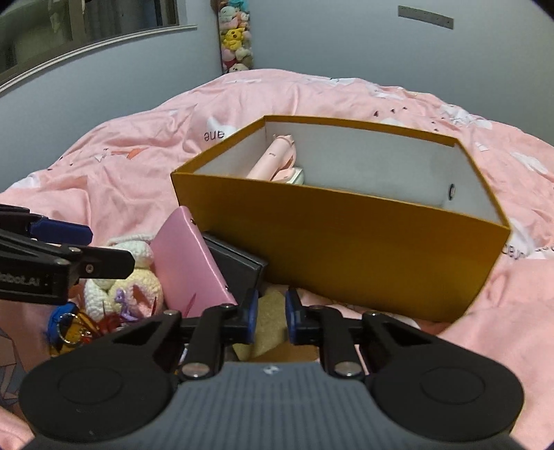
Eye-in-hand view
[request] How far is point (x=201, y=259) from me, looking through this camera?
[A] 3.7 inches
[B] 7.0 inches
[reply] [B]
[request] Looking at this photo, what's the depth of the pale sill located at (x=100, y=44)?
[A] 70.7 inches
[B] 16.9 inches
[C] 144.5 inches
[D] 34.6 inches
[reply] [D]
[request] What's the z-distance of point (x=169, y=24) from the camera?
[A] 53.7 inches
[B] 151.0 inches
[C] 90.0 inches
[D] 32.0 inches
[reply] [A]
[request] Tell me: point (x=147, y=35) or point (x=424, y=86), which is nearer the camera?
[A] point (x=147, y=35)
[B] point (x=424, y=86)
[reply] [A]
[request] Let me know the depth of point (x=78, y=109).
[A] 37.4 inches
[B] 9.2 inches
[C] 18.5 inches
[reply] [A]
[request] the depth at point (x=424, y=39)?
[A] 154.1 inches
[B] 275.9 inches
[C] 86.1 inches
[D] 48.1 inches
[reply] [D]
